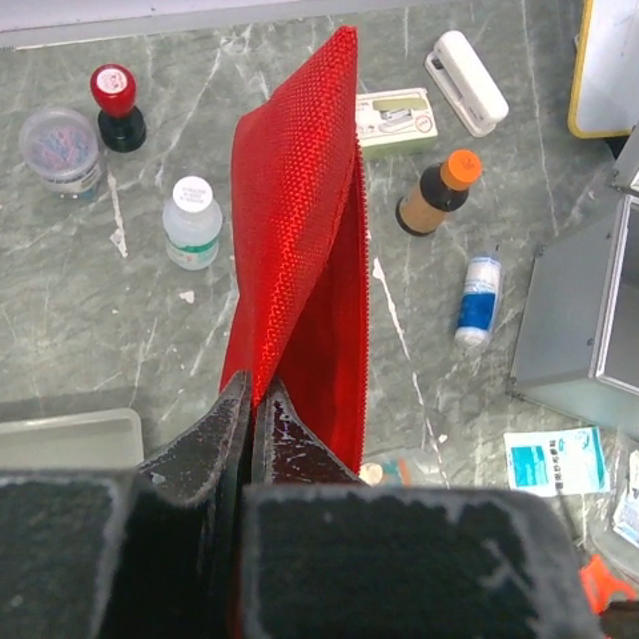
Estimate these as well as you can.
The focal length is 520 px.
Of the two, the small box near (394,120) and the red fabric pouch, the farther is the small box.
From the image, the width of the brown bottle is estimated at 4.1 cm.
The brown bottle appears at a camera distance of 43.7 cm.
